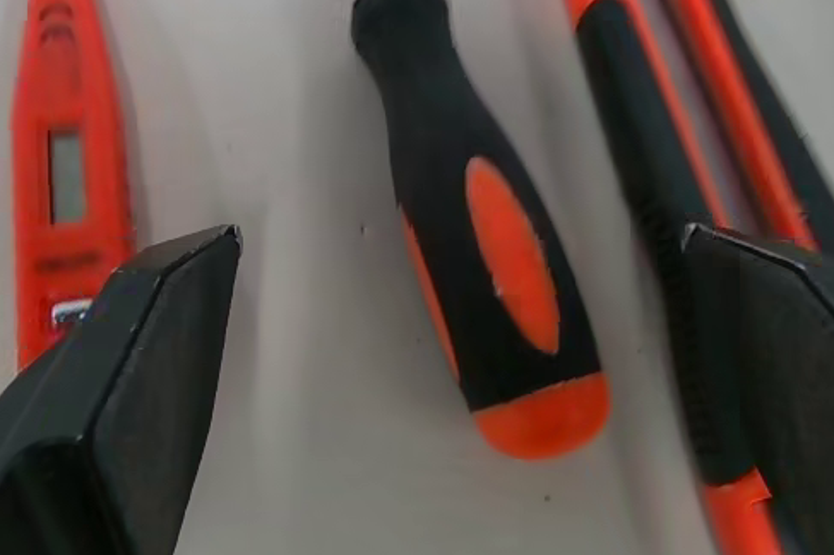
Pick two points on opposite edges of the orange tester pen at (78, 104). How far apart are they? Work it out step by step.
True size ≈ 1.8 cm
Endpoints: (14, 106), (116, 103)
Size in pixels = √((116 - 14)² + (106 - 103)²) = 102 px
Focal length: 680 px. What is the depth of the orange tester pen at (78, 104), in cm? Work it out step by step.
Distance = focal length × true size / size in pixels = 680 × 1.8 / 102 = 12.0 cm
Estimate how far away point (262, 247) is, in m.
0.123
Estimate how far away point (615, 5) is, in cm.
13.5
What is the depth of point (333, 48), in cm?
13.7
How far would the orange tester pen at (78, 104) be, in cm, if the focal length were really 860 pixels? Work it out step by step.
Distance = focal length × true size / size in pixels = 860 × 1.8 / 102 = 15.2 cm
